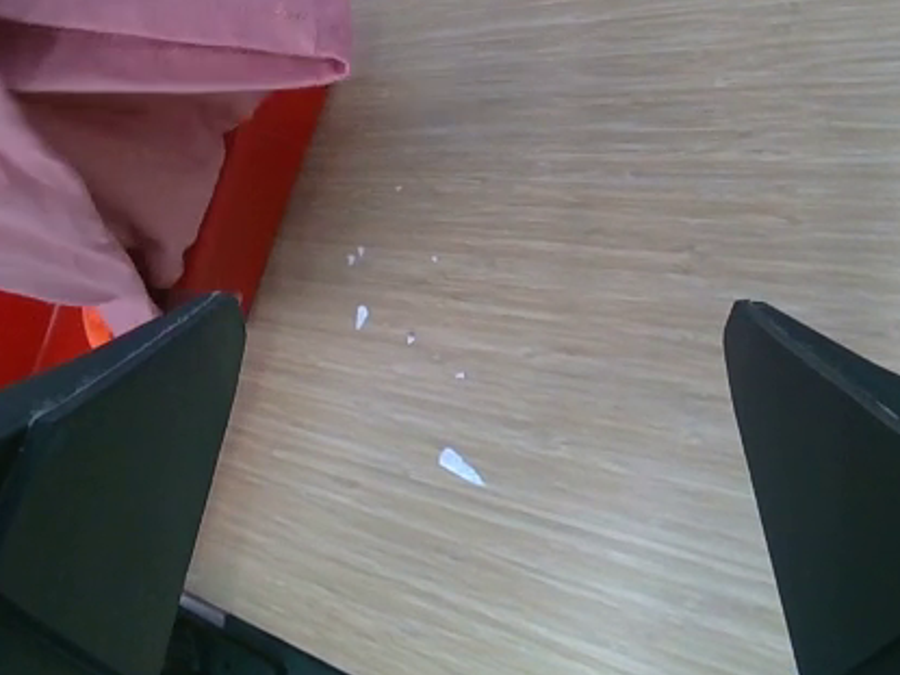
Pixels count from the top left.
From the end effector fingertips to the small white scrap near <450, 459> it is 387mm.
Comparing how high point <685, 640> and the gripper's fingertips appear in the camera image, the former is lower.
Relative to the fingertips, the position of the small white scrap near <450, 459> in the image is lower.
